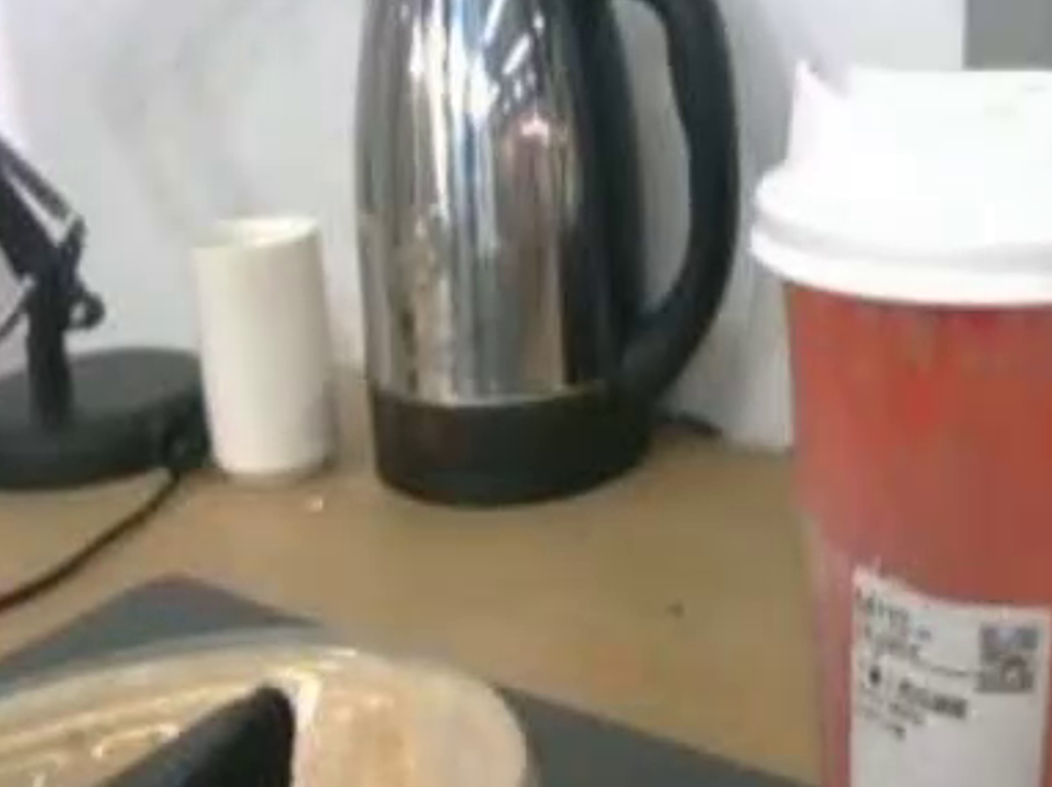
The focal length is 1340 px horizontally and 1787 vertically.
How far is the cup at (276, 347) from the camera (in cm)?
69.6
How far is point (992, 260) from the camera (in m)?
0.217
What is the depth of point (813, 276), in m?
0.234
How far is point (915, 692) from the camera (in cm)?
25.3
